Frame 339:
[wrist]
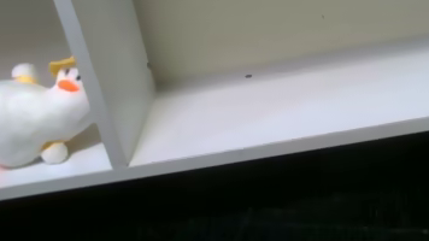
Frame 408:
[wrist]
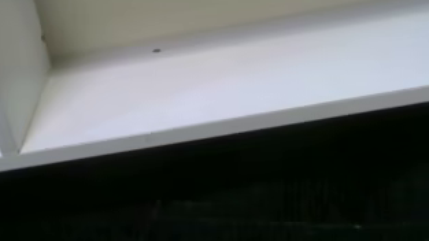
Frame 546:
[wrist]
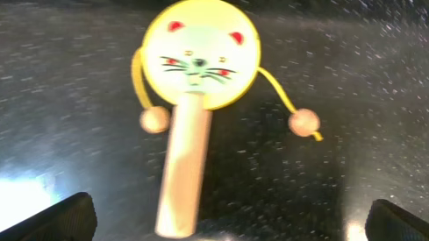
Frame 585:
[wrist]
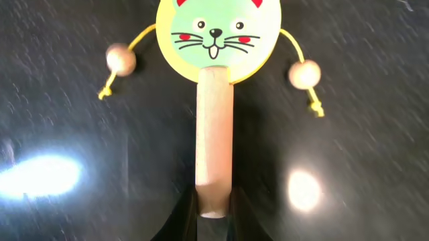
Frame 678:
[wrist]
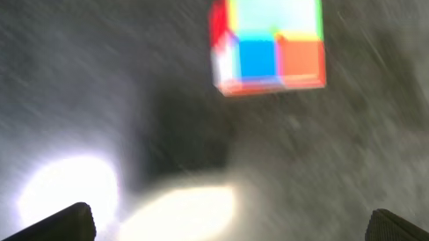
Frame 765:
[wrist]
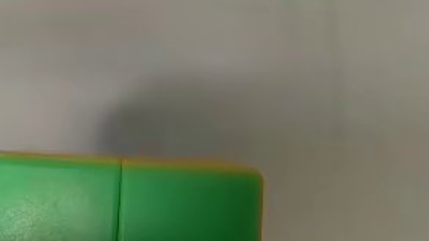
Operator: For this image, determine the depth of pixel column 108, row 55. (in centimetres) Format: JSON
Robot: {"answer_cm": 20.4}
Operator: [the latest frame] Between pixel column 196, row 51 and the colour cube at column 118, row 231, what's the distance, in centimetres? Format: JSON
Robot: {"answer_cm": 14.4}
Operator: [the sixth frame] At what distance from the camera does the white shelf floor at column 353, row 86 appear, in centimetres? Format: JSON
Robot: {"answer_cm": 23.2}
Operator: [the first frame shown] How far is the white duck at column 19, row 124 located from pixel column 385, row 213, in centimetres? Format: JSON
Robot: {"answer_cm": 31.3}
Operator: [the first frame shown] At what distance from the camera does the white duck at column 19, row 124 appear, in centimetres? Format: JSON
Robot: {"answer_cm": 32.3}
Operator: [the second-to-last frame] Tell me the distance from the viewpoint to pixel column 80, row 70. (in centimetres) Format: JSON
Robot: {"answer_cm": 19.0}
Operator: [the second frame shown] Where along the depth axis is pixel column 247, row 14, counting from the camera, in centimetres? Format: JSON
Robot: {"answer_cm": 47.4}
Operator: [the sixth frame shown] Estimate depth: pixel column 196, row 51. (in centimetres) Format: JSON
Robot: {"answer_cm": 21.7}
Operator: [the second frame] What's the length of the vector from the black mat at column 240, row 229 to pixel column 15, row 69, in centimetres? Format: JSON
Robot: {"answer_cm": 21.0}
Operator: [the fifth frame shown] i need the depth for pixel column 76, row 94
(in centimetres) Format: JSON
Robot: {"answer_cm": 19.0}
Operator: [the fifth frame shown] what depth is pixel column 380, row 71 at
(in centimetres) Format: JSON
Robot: {"answer_cm": 22.6}
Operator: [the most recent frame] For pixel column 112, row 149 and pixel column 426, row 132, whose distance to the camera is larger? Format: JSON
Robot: {"answer": "pixel column 426, row 132"}
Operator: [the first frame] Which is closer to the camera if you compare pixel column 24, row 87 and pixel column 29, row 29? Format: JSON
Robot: {"answer": "pixel column 24, row 87"}
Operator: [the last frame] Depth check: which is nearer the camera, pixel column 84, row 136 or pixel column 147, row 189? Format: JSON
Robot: {"answer": "pixel column 147, row 189"}
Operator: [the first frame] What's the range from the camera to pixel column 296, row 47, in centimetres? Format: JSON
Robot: {"answer_cm": 46.3}
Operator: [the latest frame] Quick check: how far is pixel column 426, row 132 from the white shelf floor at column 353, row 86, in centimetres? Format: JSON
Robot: {"answer_cm": 3.7}
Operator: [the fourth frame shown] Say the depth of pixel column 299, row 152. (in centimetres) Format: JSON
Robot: {"answer_cm": 9.7}
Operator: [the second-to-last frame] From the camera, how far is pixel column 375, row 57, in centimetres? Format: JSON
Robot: {"answer_cm": 22.4}
